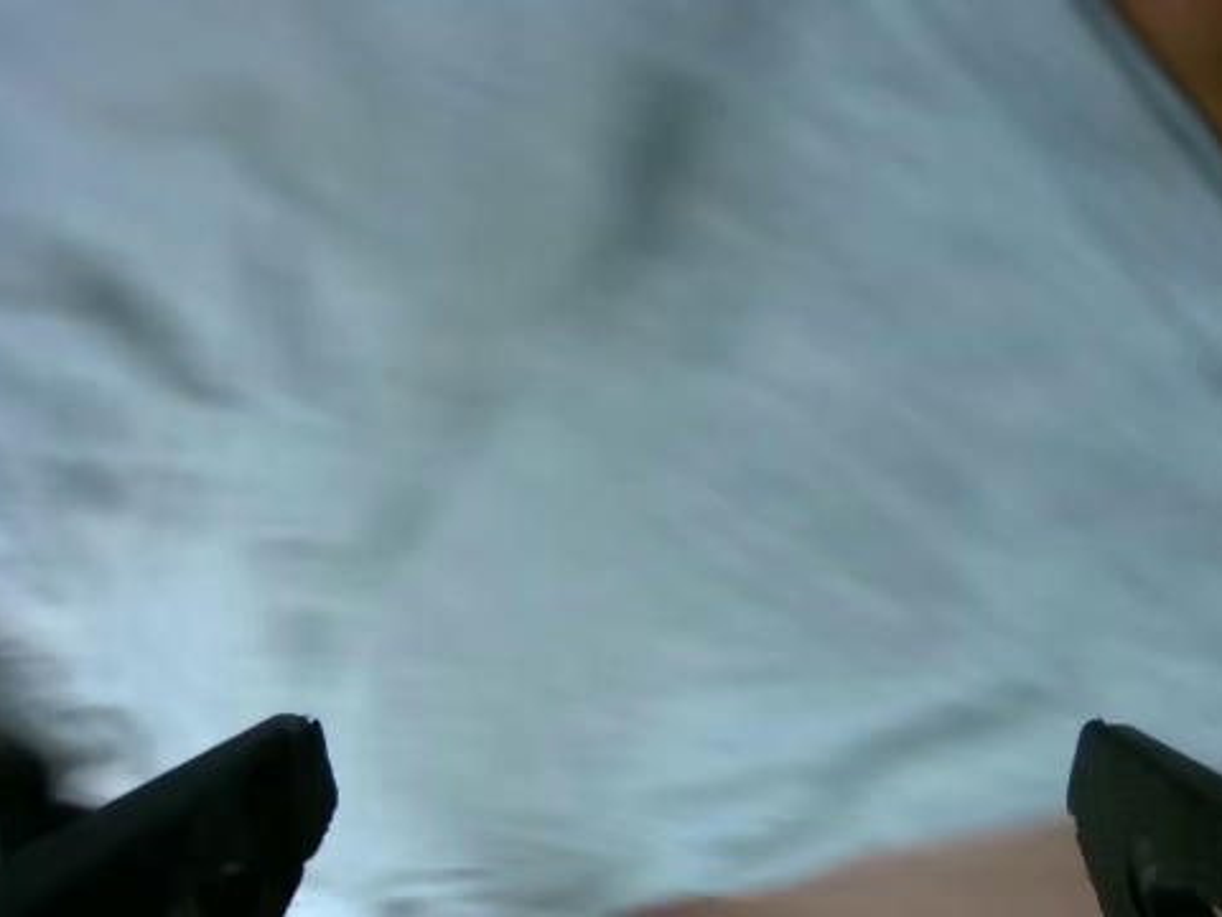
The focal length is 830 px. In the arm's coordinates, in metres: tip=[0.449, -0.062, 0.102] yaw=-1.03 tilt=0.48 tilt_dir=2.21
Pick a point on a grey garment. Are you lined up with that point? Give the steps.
Grey garment: at (653, 398)
Spot straight below the gripper: (932, 412)
Offset right in the image ≈ -0.072 m
Offset up in the image ≈ -0.011 m
Image right, in the arm's axes = (cos(yaw), sin(yaw)) = (cos(-1.03), sin(-1.03)) = (0.515, -0.857)
Image up, in the arm's axes = (-sin(yaw), cos(yaw)) = (0.857, 0.515)
Move = offset right · image right + offset up · image up = -0.072 · (0.515, -0.857) + (-0.011) · (0.857, 0.515) = (-0.047, 0.056) m
New position = tip + move = (0.449, -0.062) + (-0.047, 0.056) = (0.402, -0.006) m
Distance to move = √((-0.047)² + 0.056²) = 0.073 m
Lined up (within 0.02 m)? 0.073 ≥ 0.02, so no
